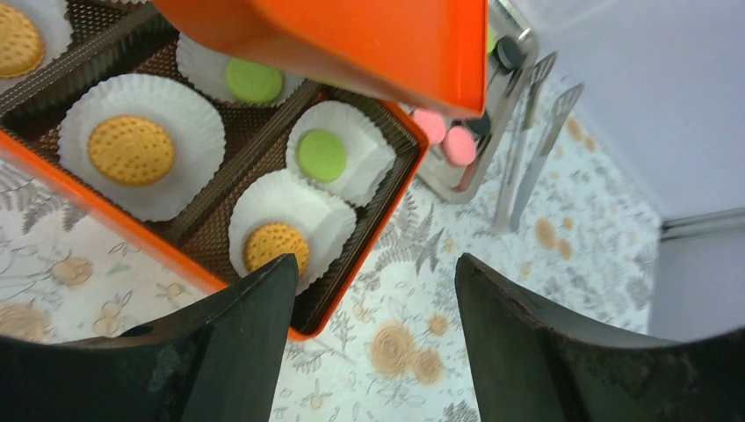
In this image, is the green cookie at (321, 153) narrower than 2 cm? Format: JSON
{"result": false}
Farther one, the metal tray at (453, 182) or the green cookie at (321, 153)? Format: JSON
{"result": "metal tray"}
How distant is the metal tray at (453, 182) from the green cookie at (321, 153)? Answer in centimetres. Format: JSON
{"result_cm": 15.8}
